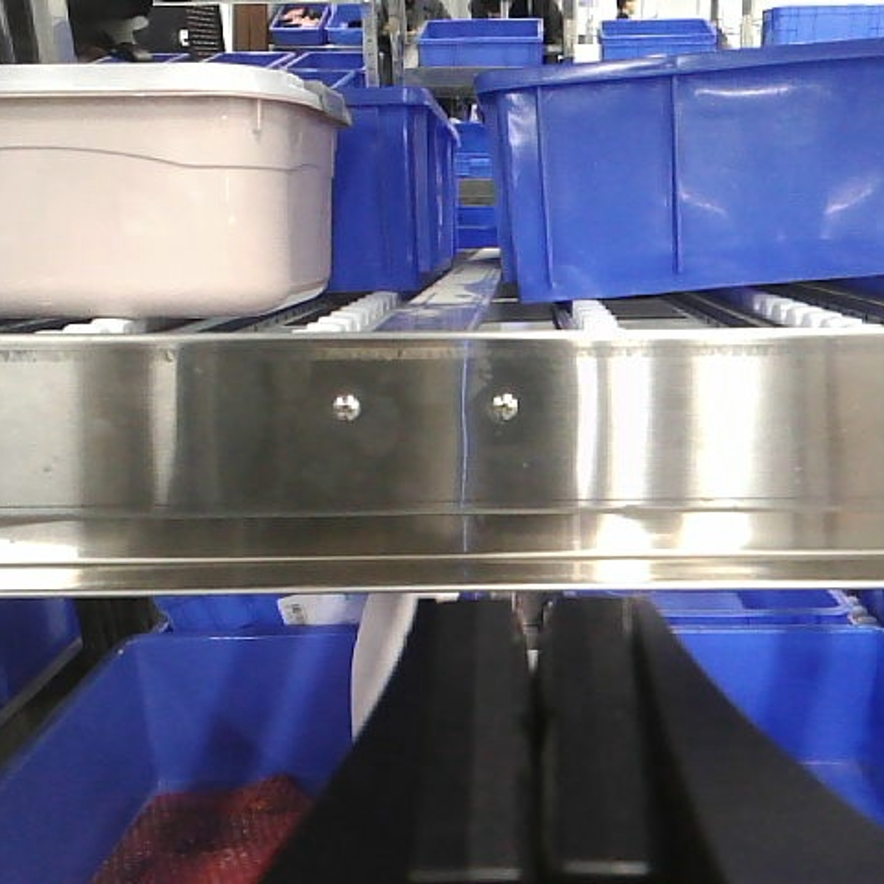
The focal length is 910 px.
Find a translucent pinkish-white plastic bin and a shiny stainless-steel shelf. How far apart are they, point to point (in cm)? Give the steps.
Translucent pinkish-white plastic bin: at (127, 186), depth ≈ 55.8 cm
Shiny stainless-steel shelf: at (669, 453), depth ≈ 33.6 cm
Difference in the image plane ≈ 33.0 cm
Depth difference = 55.8 - 33.6 = 22.2 cm
Distance = √(difference in the image plane² + depth difference²) = √(33.0² + 22.2²) = 39.8 cm
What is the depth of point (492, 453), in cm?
33.6
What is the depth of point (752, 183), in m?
0.685
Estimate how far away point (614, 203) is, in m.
0.688
